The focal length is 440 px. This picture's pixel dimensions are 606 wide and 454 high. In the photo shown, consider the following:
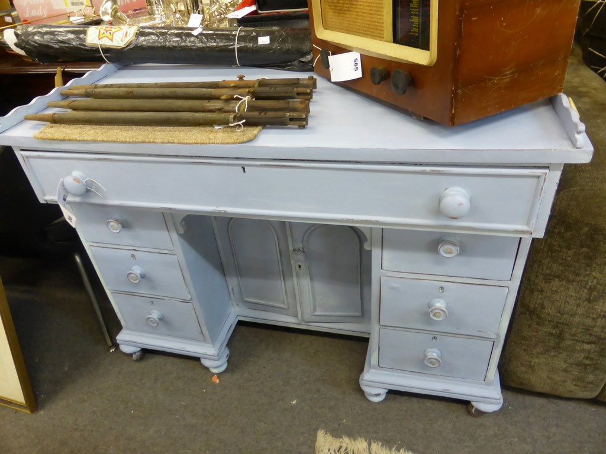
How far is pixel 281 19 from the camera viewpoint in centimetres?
107

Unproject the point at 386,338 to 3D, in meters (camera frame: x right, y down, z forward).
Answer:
(0.19, 0.25, 0.99)

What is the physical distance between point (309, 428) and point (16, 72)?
4.04 feet

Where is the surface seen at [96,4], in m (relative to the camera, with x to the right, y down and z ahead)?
(-0.64, -0.69, 1.37)

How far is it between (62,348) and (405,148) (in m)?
1.23

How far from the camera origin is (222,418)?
1129 millimetres

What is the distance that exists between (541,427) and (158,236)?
1.00m

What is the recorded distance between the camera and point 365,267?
112cm

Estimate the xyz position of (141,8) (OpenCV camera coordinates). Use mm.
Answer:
(-492, -667, 1348)

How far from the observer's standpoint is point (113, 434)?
1.11m

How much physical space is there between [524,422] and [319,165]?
2.76ft

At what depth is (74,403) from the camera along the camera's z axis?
119cm

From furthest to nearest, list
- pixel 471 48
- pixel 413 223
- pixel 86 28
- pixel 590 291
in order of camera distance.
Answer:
pixel 86 28 → pixel 590 291 → pixel 413 223 → pixel 471 48

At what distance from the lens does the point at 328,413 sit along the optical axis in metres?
1.12

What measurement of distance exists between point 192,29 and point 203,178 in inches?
18.1

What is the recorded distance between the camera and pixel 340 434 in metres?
1.07

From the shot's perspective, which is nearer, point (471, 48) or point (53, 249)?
point (471, 48)

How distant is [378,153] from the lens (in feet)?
2.13

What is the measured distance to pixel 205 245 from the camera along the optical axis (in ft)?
3.70

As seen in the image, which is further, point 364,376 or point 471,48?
point 364,376

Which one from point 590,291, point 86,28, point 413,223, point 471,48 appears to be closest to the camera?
point 471,48

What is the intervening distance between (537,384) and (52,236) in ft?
4.22

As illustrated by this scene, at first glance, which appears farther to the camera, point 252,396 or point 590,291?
point 252,396
